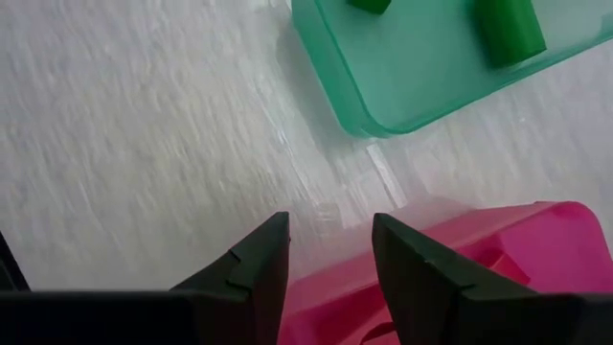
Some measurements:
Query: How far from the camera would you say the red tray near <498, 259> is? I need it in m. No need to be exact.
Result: Maybe 0.22 meters.
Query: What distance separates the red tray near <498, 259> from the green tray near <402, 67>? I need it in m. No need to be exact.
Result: Best guess: 0.15 meters.
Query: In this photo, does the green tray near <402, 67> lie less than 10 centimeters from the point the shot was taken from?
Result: no
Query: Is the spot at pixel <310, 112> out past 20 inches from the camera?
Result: no
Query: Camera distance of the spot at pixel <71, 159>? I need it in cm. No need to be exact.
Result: Roughly 20 centimeters.
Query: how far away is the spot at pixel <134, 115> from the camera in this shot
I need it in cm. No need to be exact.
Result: Estimated at 21 centimeters.
